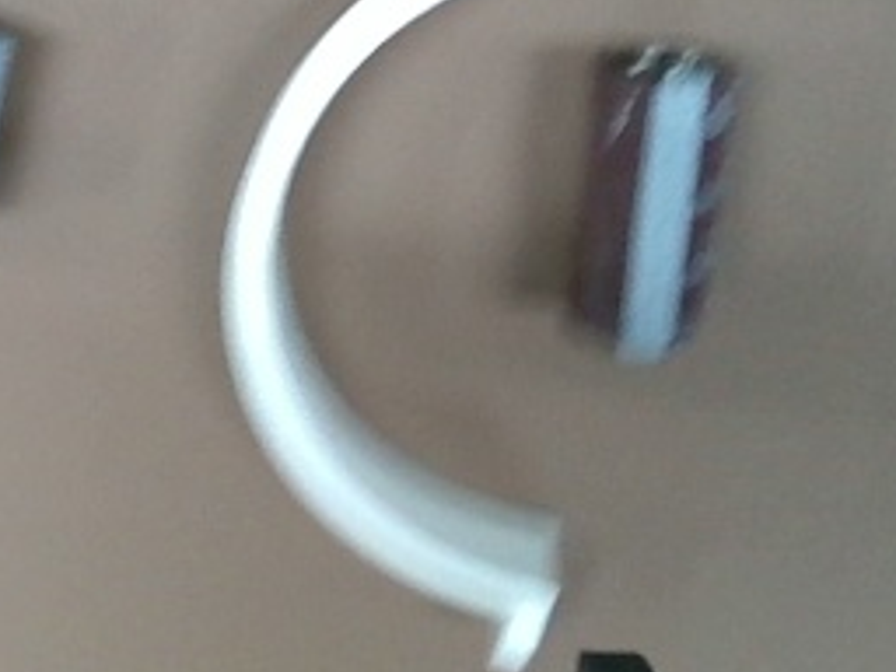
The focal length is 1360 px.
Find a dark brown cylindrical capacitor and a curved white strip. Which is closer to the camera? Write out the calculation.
Dark brown cylindrical capacitor: at (663, 99), depth ≈ 26.6 cm
Curved white strip: at (453, 544), depth ≈ 32.4 cm
Compare the depths: 26.6 < 32.4
Closer: dark brown cylindrical capacitor
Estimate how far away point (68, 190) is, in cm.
32.3
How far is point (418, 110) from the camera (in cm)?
30.7
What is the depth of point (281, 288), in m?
0.322
